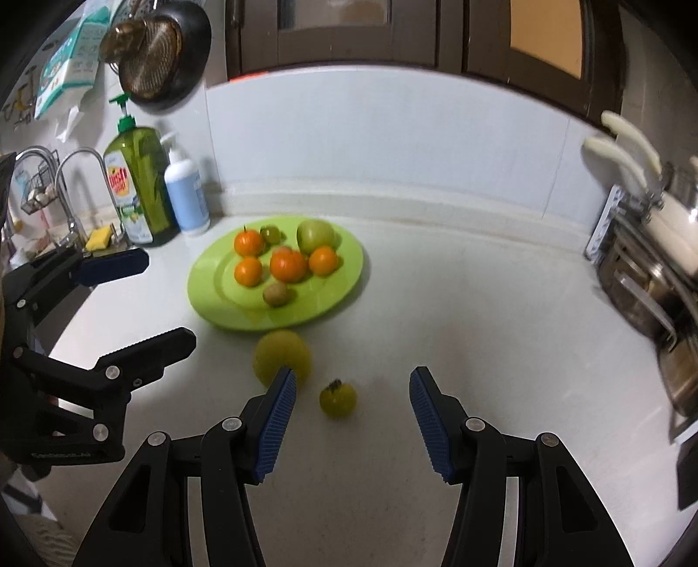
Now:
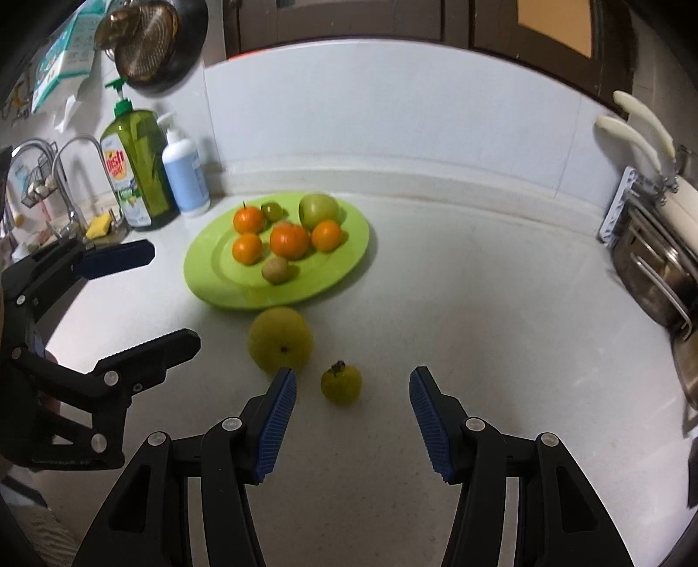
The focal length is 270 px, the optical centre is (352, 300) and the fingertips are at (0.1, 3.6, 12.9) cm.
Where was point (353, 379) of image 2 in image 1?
[349, 395]
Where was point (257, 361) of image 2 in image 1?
[260, 379]
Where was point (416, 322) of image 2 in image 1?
[407, 342]
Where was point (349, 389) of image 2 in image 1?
[345, 404]
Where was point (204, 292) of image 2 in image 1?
[207, 311]
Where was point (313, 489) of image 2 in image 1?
[312, 494]
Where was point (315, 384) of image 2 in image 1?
[313, 401]
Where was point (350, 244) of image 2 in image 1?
[345, 269]
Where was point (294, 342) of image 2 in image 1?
[295, 363]
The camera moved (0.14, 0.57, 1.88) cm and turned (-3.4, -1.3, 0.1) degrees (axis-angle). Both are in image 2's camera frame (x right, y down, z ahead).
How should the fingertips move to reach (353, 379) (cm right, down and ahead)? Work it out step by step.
In image 1: (349, 395)
Lens distortion: small
Corrected for the turn = (349, 395) rotated by (3.4, 1.3, -0.1) degrees = (355, 377)
Disparity in x = 355 - 353 = 2 px, too small to triangulate
Depth ≈ 17.3 cm
Right of the camera = (x - centre x) * depth / focal length = (353 - 352) * 17.3 / 270 = 0.1 cm
Down from the camera = (y - centre y) * depth / focal length = (379 - 300) * 17.3 / 270 = 5.1 cm
From the fingertips = (right, down, depth) - fingertips = (0.1, 5.1, 17.3) - (0.1, 3.6, 12.9) = (0.0, 1.5, 4.4) cm
If I closed now, would that point be between the fingertips? no
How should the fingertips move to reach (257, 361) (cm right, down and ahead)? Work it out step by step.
In image 1: (260, 379)
Lens distortion: small
Corrected for the turn = (260, 379) rotated by (3.4, 1.3, -0.1) degrees = (268, 362)
Disparity in x = 268 - 257 = 11 px
Pixels from centre = 268 - 352 = -84 px
Depth = (focal length * move right - pixels from centre * move ahead) / disparity = (270 * 0.14 - (-84) * 1.88) / 11 = (37.8 - (-157.92)) / 11 = 195.72 / 11 = 17.8 cm
Right of the camera ≈ -6.7 cm
Down from the camera ≈ 4.3 cm
From the fingertips = (right, down, depth) - fingertips = (-6.7, 4.3, 17.8) - (0.1, 3.6, 12.9) = (-6.8, 0.7, 4.9) cm
If I closed now, would that point be between the fingertips? no
